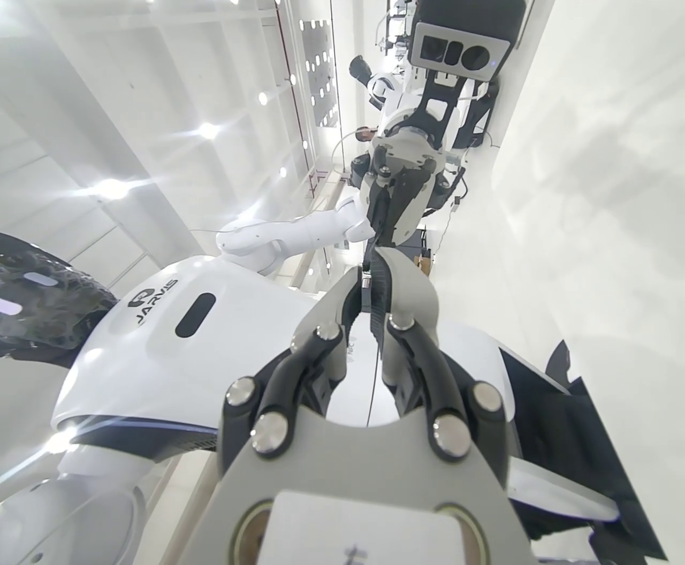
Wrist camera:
(1) Camera distance of pixel (105, 243)? In centimetres, please. Digits only.
Solution: 344
(2) Which one is deeper in the image, pixel (509, 279) or pixel (188, 124)?
Solution: pixel (188, 124)
(3) For pixel (587, 350) and pixel (465, 142), which is farther from the camera?
Solution: pixel (465, 142)
(4) What is the true 3D distance from pixel (105, 243) to pixel (465, 142)? In centimetres, please. Digits only.
Solution: 499
